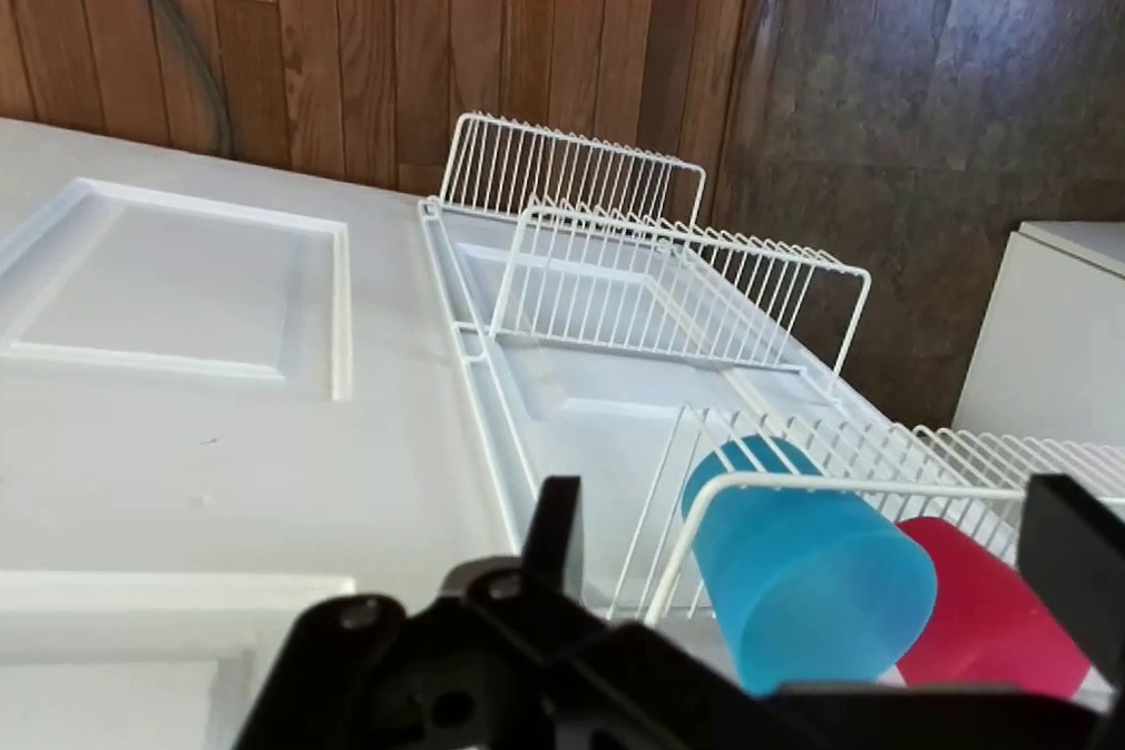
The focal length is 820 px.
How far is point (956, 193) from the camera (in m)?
1.18
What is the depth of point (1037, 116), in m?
1.16
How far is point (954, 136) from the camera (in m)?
1.14
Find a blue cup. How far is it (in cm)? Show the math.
Position in the image: (821, 581)
Edges: (709, 594), (934, 568)
Span in pixels = sqrt((934 - 709)**2 + (594 - 568)**2) = 226 px
True span ~ 7.9 cm
Depth = focal length * true span / span in pixels = 820 * 7.9 / 226 = 28.7 cm
